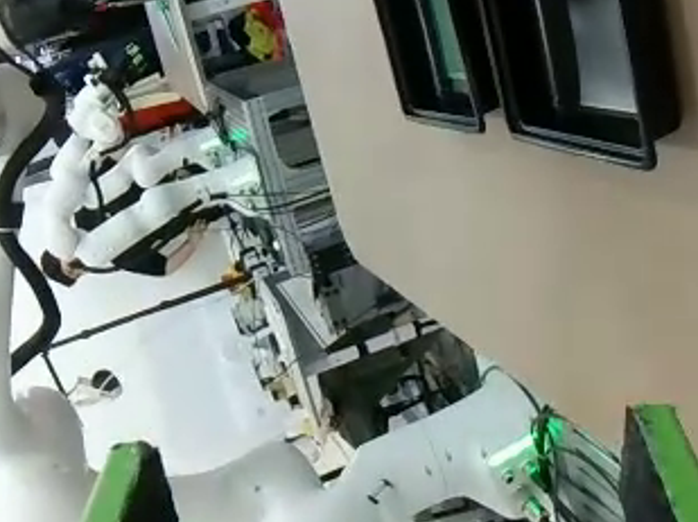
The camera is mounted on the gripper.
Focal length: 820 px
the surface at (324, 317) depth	10.6 feet
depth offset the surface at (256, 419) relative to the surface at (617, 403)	7.3 feet
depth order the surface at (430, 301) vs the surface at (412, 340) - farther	The surface at (412, 340)
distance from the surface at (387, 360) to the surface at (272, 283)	1.8 feet
